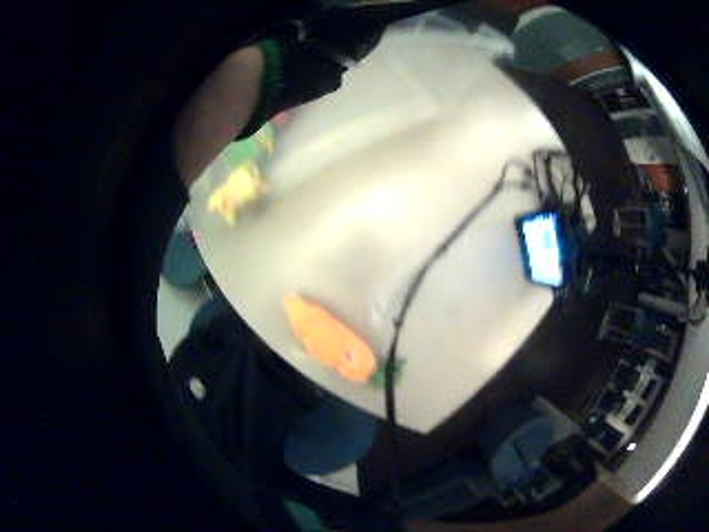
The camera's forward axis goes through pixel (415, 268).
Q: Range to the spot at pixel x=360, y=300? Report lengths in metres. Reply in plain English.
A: The spot at pixel x=360, y=300 lies at roughly 0.263 metres from the camera.
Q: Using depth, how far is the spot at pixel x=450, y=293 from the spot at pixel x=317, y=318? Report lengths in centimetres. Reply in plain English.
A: Taking depth into account, the spot at pixel x=450, y=293 and the spot at pixel x=317, y=318 are 20.2 centimetres apart.
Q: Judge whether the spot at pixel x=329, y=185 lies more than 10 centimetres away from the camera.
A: Yes
